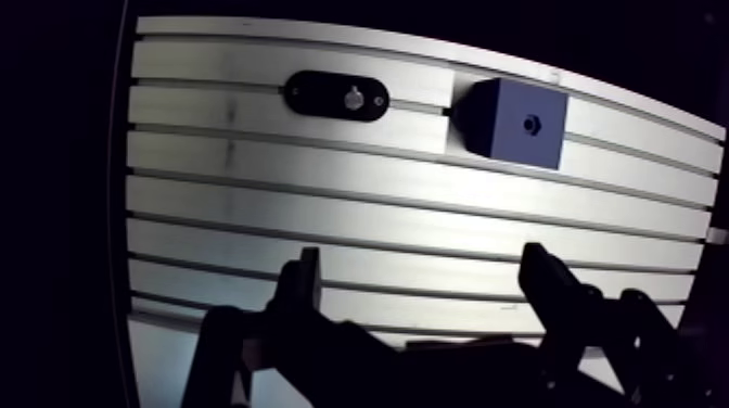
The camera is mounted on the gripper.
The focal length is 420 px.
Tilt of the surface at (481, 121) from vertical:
4 degrees
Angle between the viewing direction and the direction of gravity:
12 degrees
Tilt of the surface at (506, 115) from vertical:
90 degrees
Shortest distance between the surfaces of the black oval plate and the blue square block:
6.8 cm
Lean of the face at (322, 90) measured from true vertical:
85 degrees
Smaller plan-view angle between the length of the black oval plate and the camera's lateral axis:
7 degrees
